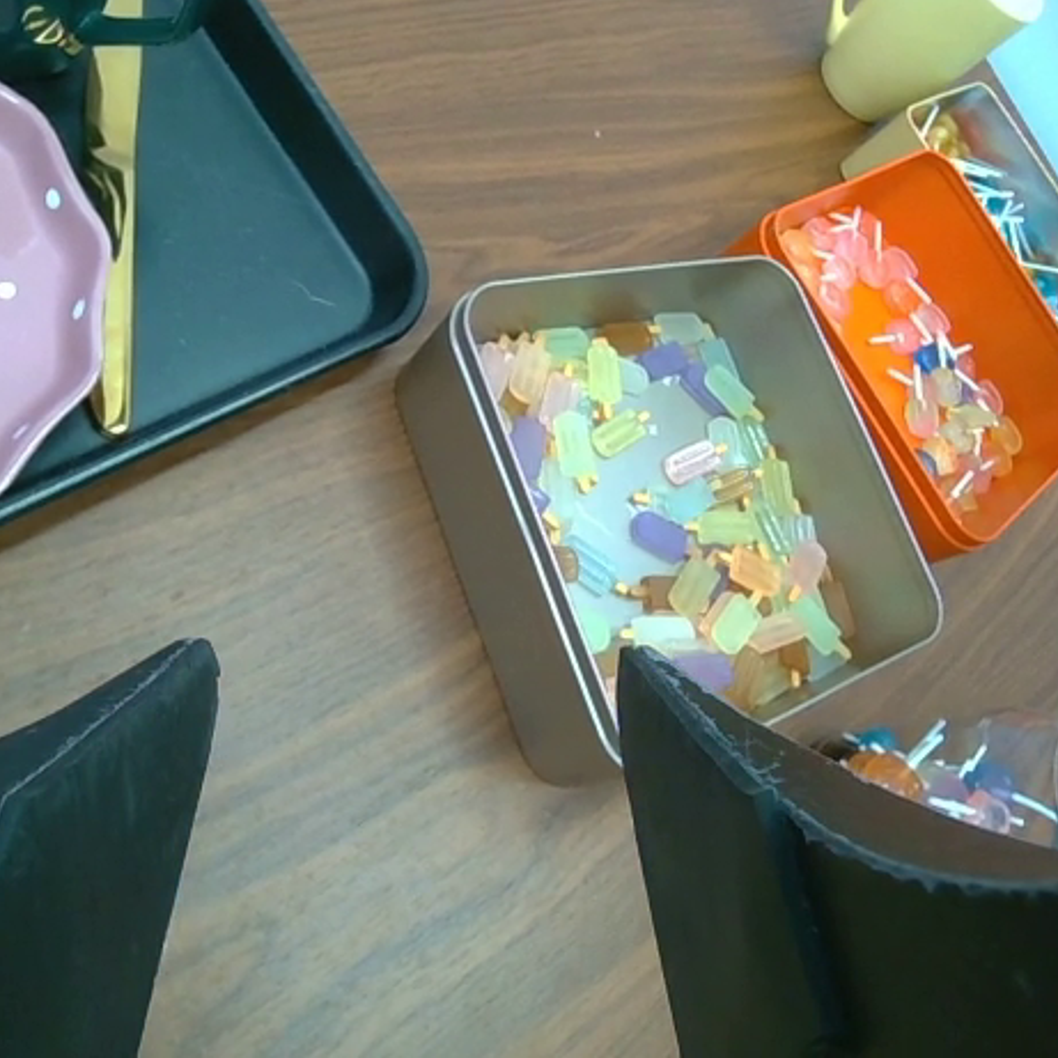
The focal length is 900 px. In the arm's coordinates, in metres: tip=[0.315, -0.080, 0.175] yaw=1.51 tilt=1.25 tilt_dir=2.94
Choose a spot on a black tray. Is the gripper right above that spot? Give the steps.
Black tray: at (278, 255)
Where the gripper would land: (232, 763)
Error right in the image ≈ -0.002 m
Error up in the image ≈ 0.194 m
Image right, in the arm's axes = (cos(yaw), sin(yaw)) = (cos(1.51), sin(1.51)) = (0.061, 0.998)
Image up, in the arm's axes = (-sin(yaw), cos(yaw)) = (-0.998, 0.061)
Move = error right * image right + error up * image up = -0.002 * (0.061, 0.998) + 0.194 * (-0.998, 0.061) = (-0.194, 0.010) m
New position = tip + move = (0.315, -0.080) + (-0.194, 0.010) = (0.121, -0.070) m
Length of the move = sqrt((-0.194)^2 + 0.010^2) = 0.194 m
Lined up (within 0.02 m)? 0.194 >= 0.02, so no
